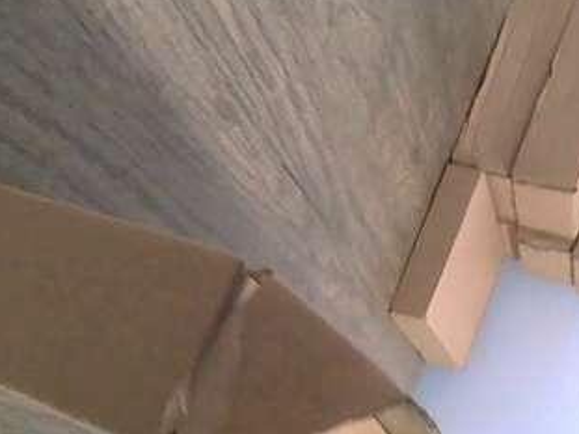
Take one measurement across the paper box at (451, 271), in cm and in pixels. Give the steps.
Physical size ~ 16.6 cm
Edge pixels: (421, 353), (485, 180)
Size in pixels = sqrt((485 - 421)**2 + (353 - 180)**2) = 184 px
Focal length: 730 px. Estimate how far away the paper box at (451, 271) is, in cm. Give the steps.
Depth = focal length * physical size / size in pixels = 730 * 16.6 / 184 = 65.9 cm
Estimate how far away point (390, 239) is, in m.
0.54
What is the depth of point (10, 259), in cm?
12.2
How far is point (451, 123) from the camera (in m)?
0.59
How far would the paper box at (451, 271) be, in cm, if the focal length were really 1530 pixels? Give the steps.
Depth = focal length * physical size / size in pixels = 1530 * 16.6 / 184 = 138.0 cm
